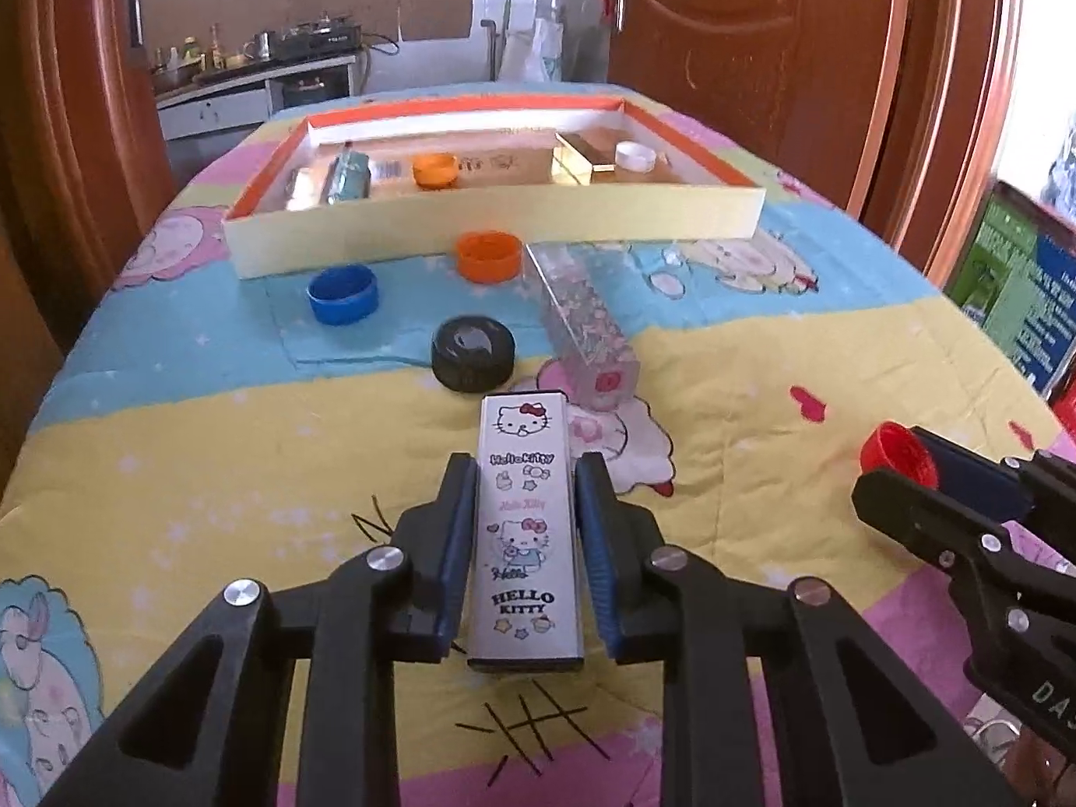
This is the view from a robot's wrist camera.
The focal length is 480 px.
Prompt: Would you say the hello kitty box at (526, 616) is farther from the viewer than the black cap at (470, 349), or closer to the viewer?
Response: Closer.

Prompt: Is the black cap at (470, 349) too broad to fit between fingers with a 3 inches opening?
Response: No.

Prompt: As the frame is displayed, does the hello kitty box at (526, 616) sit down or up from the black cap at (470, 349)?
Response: Down.

